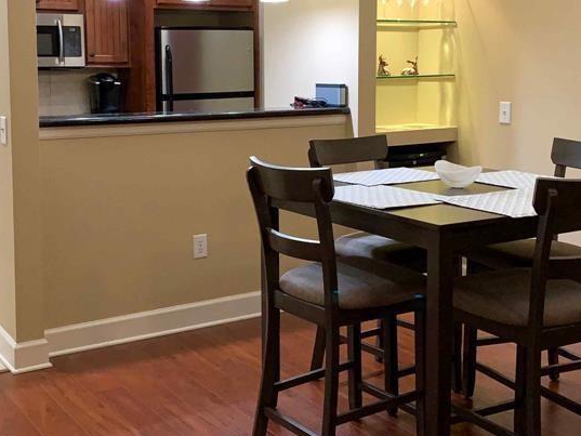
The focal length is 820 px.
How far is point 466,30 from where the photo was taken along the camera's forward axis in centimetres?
472

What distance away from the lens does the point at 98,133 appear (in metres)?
3.74

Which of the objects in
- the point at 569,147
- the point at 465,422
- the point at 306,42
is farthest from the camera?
the point at 306,42

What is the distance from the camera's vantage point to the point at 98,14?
19.5 feet

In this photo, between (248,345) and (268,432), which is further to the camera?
(248,345)

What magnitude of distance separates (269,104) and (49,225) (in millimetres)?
2158

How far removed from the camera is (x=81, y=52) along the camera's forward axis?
589 centimetres

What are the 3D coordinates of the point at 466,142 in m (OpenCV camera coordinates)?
(1.04, -0.45, 4.84)

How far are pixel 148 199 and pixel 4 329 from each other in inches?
34.8

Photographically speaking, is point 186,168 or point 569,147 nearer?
point 569,147

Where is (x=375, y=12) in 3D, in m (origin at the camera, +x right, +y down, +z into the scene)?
(0.48, -1.15, 4.52)

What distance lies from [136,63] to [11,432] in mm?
3610

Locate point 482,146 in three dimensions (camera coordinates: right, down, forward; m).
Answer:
(1.10, -0.42, 4.75)

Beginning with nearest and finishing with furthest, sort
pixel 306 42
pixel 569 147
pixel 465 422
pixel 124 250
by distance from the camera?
pixel 465 422 < pixel 569 147 < pixel 124 250 < pixel 306 42

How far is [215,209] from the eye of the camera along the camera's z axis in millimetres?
4182

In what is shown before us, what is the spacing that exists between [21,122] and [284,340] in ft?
5.24

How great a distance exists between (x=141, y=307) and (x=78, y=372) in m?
0.53

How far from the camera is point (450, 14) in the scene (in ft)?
15.8

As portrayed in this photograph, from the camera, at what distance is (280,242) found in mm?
2641

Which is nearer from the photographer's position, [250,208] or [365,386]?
[365,386]

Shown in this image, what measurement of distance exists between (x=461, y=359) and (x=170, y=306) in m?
1.50

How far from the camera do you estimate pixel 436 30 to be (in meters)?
4.90

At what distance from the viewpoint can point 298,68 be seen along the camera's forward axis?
200 inches
